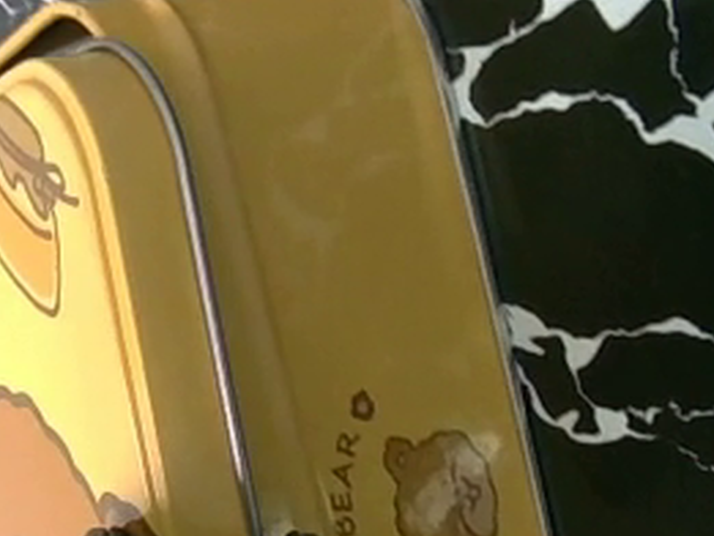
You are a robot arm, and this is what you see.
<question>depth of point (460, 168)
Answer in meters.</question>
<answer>Around 0.179 m.</answer>
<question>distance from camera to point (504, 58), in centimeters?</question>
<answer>The depth is 17.3 cm.</answer>
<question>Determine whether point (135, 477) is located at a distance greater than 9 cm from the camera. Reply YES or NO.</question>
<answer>YES</answer>
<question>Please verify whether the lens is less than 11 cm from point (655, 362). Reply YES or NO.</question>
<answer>NO</answer>
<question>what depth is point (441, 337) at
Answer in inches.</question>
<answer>Around 6.8 in.</answer>
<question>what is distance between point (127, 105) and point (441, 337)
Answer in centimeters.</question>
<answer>roughly 6.2 cm</answer>
